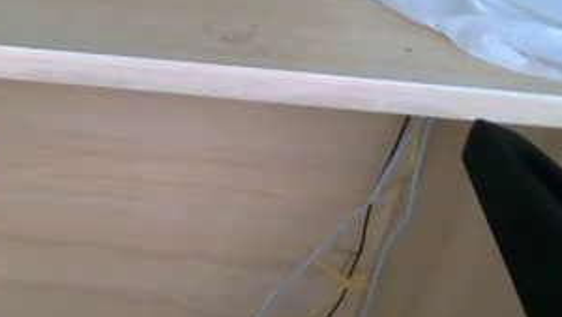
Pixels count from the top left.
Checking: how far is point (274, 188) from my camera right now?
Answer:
Depth: 89.8 cm.
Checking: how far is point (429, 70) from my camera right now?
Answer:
Depth: 32.6 cm.
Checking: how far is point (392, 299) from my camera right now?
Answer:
Depth: 91.0 cm.
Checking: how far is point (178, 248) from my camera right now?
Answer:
Depth: 95.7 cm.
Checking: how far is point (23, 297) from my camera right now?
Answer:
Depth: 100.5 cm.
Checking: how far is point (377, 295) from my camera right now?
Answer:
Depth: 96.1 cm.
